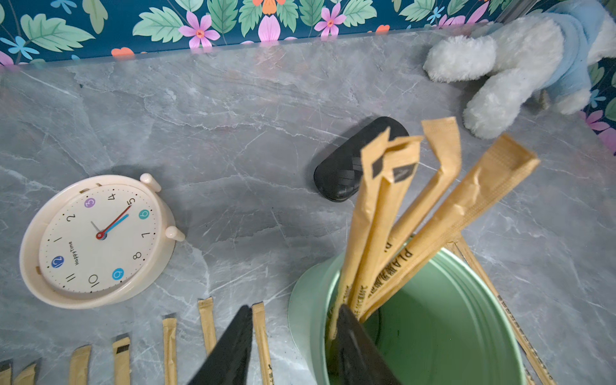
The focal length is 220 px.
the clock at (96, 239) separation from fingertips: 239mm
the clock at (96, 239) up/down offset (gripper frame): down: 50mm
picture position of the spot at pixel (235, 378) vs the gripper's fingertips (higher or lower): lower
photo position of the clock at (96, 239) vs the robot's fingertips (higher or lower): higher
